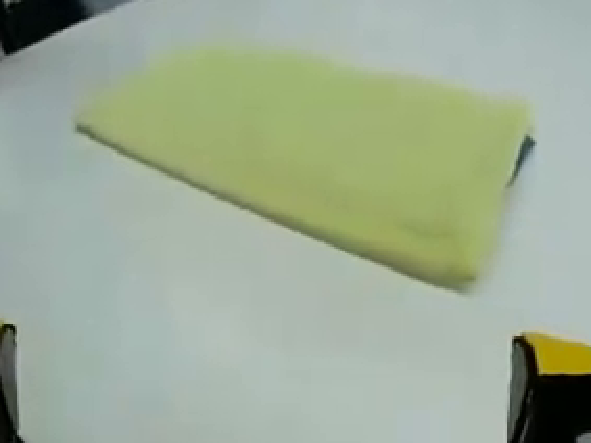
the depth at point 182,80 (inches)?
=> Approximately 16.7 inches.
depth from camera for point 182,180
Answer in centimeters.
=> It's 31.3 centimeters away.
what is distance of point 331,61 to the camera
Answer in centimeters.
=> It's roughly 44.3 centimeters from the lens.
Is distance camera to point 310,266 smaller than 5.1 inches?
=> no
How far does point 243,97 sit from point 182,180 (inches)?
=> Around 4.8 inches.
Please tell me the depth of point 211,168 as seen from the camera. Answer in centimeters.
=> Its depth is about 31.7 centimeters.
